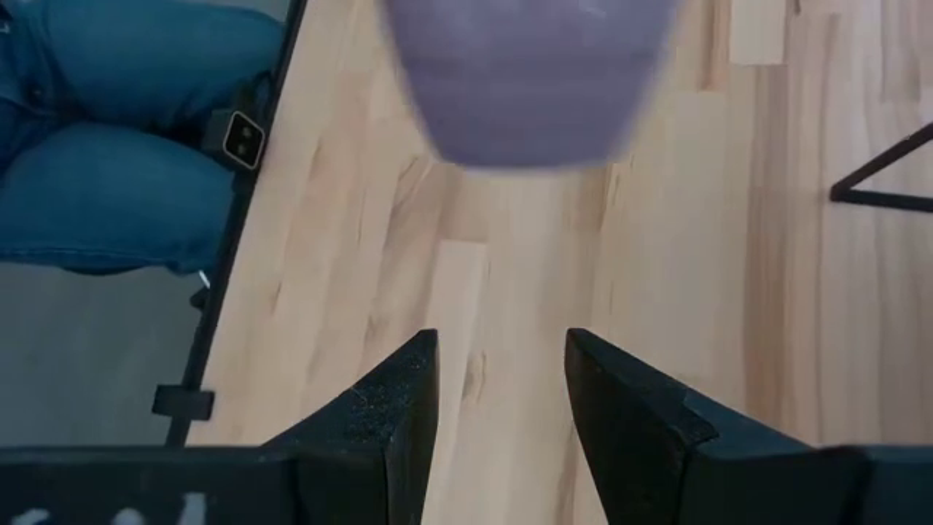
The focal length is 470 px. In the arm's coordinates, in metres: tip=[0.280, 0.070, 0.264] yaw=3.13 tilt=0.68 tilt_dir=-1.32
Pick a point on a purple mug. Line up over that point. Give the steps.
Purple mug: at (525, 73)
Where the gripper would land: (547, 389)
Error right in the picture ≈ 0.008 m, after correcting for the viewing angle (in raw pixels, the point is left of the landing spot)
Error up in the picture ≈ 0.065 m
Picture right, in the arm's axes = (cos(yaw), sin(yaw)) = (cos(3.13), sin(3.13)) = (-1.000, 0.012)
Picture up, in the arm's axes = (-sin(yaw), cos(yaw)) = (-0.012, -1.000)
Move = error right * picture right + error up * picture up = 0.008 * (-1.000, 0.012) + 0.065 * (-0.012, -1.000) = (-0.009, -0.065) m
New position = tip + move = (0.280, 0.070) + (-0.009, -0.065) = (0.271, 0.005) m
Length of the move = sqrt((-0.009)^2 + (-0.065)^2) = 0.066 m
Lined up before the move (within 0.02 m)? 0.066 >= 0.02, so no
